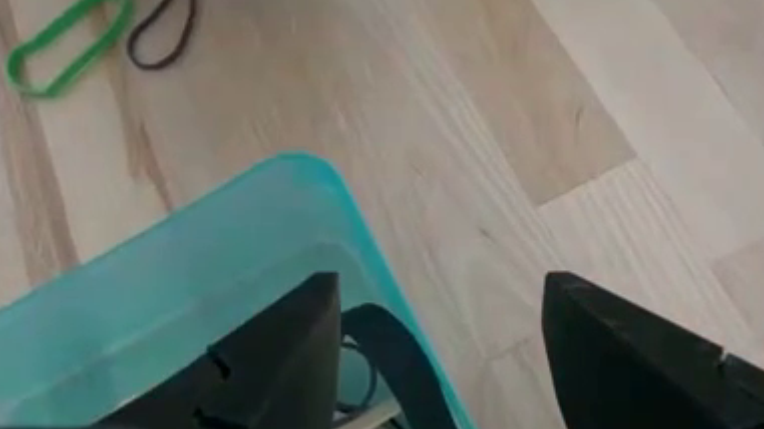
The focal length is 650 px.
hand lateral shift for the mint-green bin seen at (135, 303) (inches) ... 4.4 left
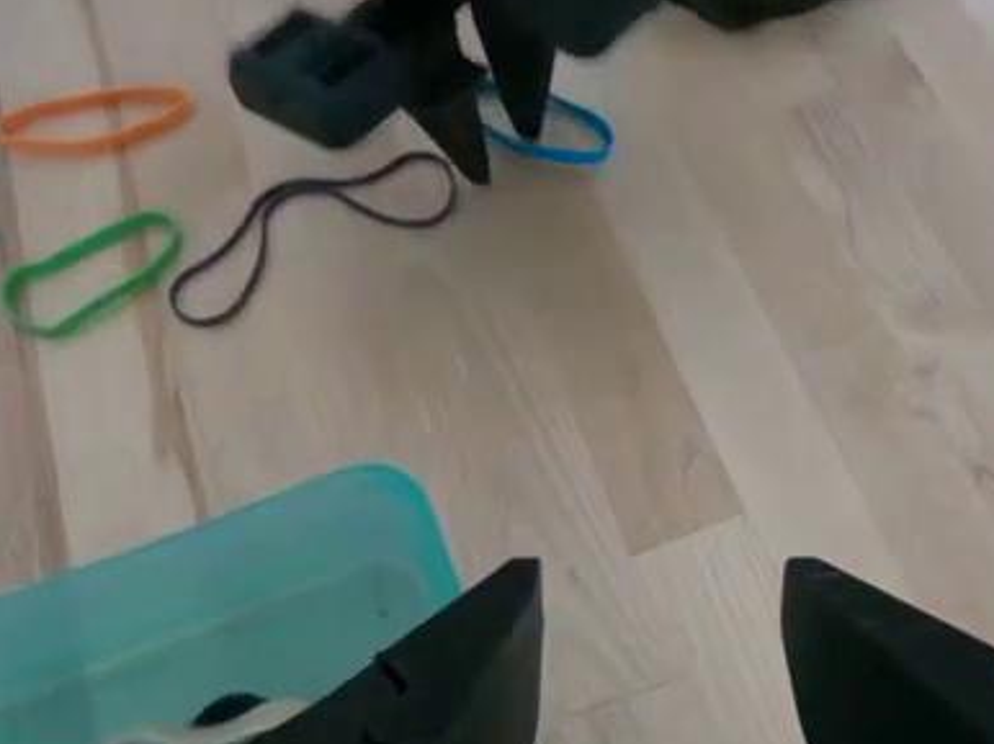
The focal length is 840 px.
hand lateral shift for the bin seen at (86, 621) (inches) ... 6.4 left
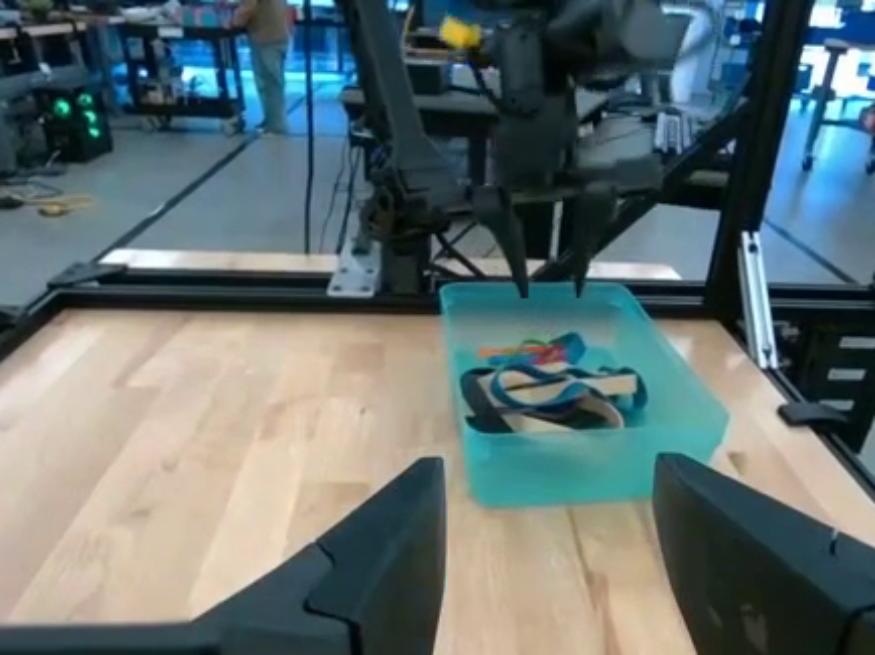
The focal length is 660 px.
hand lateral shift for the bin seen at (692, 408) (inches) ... 5.6 right
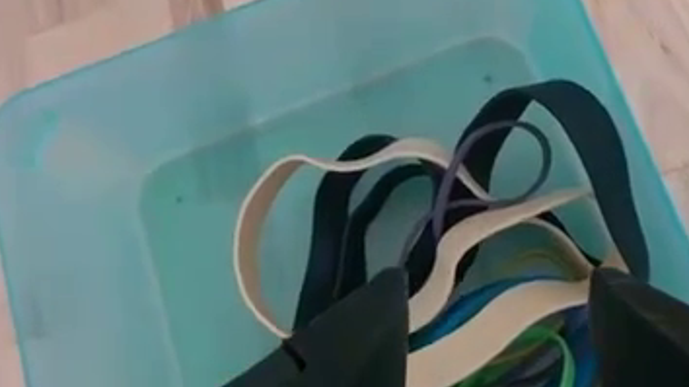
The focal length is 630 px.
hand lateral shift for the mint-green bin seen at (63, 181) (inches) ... 6.5 left
